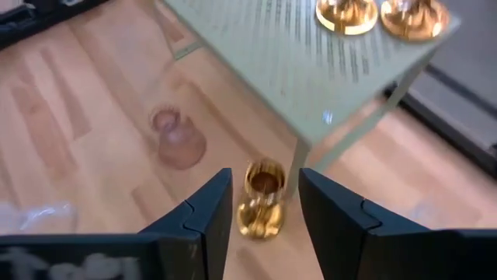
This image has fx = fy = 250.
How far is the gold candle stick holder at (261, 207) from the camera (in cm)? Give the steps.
Physical size ≈ 5.6 cm
Edge pixels: (241, 197), (283, 200)
Size in pixels = √((283 − 241)² + (200 − 197)²) = 42 px
Depth = focal length × physical size ÷ size in pixels = 250 × 5.6 ÷ 42 = 33.3 cm
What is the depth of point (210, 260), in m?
0.06
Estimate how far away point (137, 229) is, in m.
0.33
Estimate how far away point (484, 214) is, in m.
0.33
